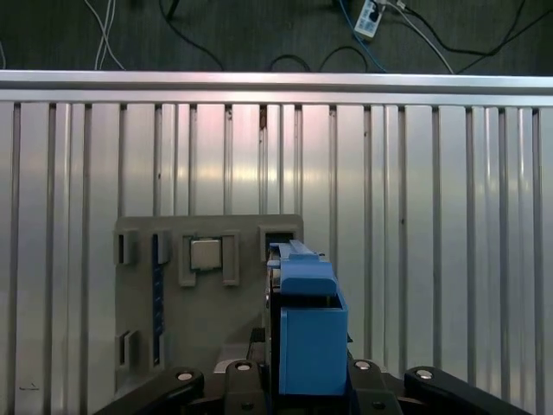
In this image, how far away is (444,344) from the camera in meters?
0.387

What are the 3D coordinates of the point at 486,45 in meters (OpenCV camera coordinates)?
(0.791, -0.622, 1.268)

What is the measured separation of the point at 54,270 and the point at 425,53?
1.357 meters

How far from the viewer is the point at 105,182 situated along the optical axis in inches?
15.18

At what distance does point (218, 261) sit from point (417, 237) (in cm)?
22.7

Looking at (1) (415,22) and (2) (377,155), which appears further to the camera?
(1) (415,22)

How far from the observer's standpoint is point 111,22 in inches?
48.50

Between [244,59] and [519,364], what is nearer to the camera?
[519,364]

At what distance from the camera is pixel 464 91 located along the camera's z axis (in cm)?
39.8

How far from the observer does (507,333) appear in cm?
39.1

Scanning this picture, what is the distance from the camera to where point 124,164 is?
389 mm

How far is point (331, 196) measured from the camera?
1.298 ft

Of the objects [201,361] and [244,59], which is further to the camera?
[244,59]

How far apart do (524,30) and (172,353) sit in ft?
5.296

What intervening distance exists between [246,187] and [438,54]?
3.988ft

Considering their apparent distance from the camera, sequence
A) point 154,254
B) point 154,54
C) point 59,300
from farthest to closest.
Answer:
point 154,54, point 59,300, point 154,254

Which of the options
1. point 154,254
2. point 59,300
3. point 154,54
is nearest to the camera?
point 154,254

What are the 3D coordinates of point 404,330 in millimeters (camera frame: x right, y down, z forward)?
(148, 136, 388)

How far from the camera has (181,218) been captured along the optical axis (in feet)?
1.240

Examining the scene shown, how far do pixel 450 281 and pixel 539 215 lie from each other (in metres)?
0.131

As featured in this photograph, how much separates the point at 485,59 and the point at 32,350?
1.560 metres

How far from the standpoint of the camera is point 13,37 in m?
1.240

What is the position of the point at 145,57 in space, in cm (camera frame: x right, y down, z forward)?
(-46.5, -55.5, 122.7)
